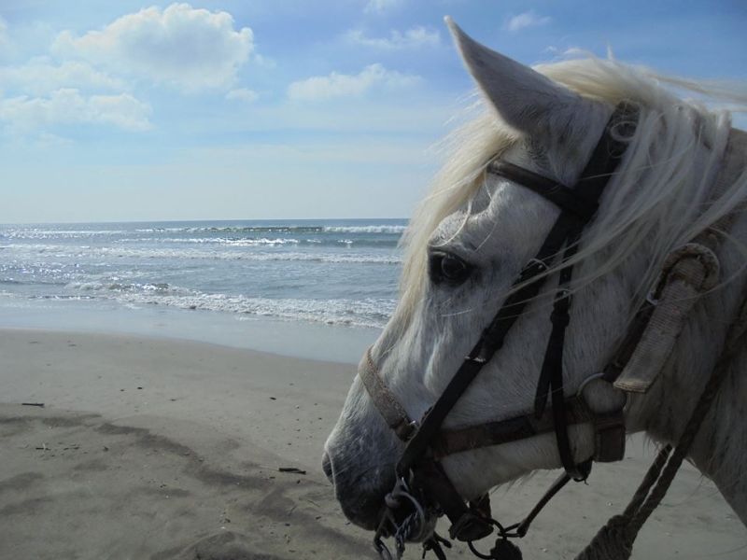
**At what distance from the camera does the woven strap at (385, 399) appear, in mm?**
844 mm

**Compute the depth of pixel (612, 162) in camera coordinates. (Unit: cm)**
75.1 cm

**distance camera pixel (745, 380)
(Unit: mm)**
714 mm

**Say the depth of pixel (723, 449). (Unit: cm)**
74.2 cm

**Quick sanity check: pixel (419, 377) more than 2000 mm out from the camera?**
no

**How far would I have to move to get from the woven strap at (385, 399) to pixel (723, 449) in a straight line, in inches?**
14.6 in

